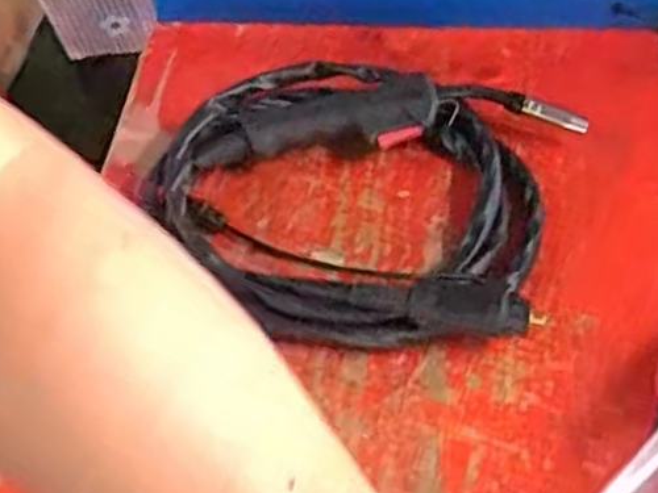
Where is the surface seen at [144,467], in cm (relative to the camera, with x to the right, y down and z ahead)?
(-5.6, 6.8, 28.5)

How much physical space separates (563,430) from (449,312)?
10.6 centimetres

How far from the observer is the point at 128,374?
28.8cm

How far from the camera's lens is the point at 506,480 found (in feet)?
1.869

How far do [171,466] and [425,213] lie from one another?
438 mm

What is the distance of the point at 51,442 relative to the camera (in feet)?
0.943

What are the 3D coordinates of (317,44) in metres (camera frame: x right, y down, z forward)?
(-0.010, -0.188, 0.821)

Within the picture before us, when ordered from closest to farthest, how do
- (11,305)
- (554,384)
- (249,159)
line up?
(11,305)
(554,384)
(249,159)

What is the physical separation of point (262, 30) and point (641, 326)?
43.5cm

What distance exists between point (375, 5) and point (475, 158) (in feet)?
0.639

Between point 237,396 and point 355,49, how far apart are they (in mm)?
565

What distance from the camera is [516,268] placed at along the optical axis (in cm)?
63.0

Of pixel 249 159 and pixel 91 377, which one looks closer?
pixel 91 377

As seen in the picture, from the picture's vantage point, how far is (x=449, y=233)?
26.50 inches

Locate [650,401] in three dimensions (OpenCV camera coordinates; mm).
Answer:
(210, 101, 576)

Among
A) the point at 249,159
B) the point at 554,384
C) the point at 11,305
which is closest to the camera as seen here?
the point at 11,305

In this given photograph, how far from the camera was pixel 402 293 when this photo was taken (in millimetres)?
611

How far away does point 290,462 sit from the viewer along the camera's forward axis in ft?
0.962

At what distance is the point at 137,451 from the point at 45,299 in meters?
0.055

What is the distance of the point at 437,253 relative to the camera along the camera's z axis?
2.179 feet

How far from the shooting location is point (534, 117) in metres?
0.694

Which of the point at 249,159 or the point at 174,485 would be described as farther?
the point at 249,159
